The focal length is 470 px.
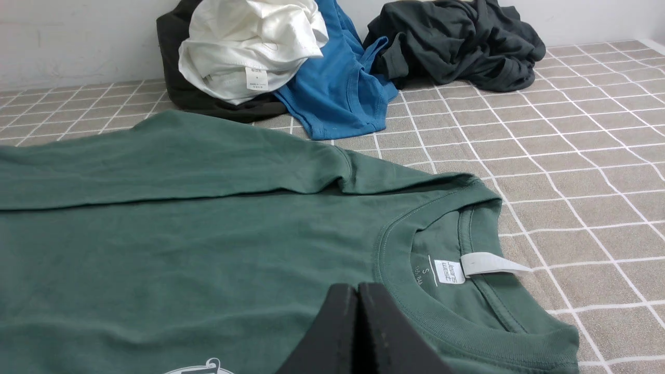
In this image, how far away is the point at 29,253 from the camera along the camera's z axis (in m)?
0.39

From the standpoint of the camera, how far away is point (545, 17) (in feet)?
2.40

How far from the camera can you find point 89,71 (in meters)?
0.75

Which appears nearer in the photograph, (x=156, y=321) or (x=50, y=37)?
(x=156, y=321)

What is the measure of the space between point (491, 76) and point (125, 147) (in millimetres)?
458

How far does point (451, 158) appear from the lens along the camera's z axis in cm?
47.8

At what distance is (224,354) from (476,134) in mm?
355

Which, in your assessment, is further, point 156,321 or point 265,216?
point 265,216

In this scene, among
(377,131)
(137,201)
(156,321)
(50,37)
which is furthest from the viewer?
(50,37)

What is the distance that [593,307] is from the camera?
30.7 centimetres

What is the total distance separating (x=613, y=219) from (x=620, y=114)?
0.686ft

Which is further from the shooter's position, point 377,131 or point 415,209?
point 377,131

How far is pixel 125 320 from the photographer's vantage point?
327mm

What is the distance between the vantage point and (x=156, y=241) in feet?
1.30

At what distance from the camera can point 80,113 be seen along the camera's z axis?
64.2cm

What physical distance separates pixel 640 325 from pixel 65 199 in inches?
19.24

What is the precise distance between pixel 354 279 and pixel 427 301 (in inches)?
2.16

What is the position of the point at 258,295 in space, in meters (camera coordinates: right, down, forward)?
(-0.060, 0.072, 0.336)

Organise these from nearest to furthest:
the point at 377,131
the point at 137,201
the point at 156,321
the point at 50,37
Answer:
the point at 156,321
the point at 137,201
the point at 377,131
the point at 50,37

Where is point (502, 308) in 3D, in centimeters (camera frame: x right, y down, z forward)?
(10.5, 7.4, 31.0)

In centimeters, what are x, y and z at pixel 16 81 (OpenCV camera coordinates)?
(-52.5, -18.4, 76.1)

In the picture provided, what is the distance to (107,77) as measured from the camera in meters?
0.76

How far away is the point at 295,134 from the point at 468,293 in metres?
0.29
